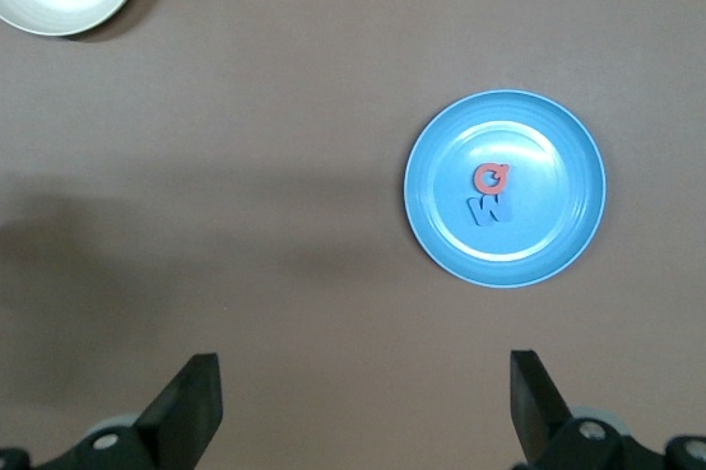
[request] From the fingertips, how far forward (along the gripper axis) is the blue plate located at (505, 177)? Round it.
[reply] In the pointing direction, the distance still to close between the jaws and the blue plate located at (505, 177) is 13 in.
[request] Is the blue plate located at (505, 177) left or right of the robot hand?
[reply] Aligning the TCP with the blue plate located at (505, 177) requires a shift to the right.
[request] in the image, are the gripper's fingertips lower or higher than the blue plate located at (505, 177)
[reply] In the image, the gripper's fingertips appear lower than the blue plate located at (505, 177).
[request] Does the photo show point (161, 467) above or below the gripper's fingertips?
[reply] Point (161, 467) appears below the gripper's fingertips in the photo.
